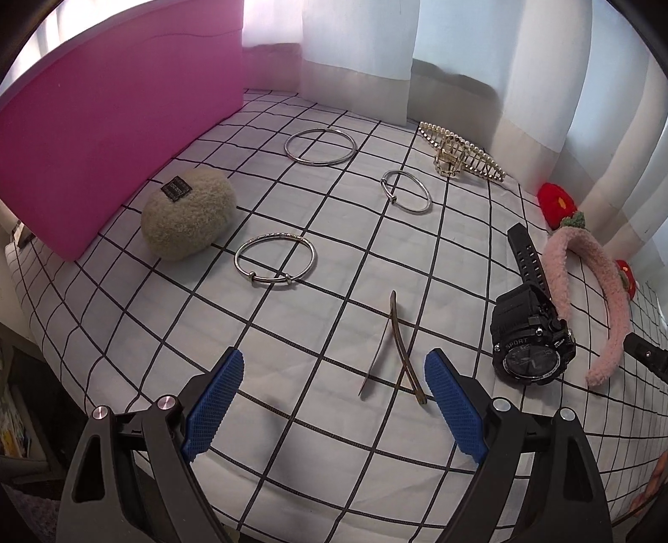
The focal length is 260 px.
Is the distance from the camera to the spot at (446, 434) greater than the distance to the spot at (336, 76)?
nope
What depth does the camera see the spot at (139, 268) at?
16.4 cm
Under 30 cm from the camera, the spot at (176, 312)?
yep
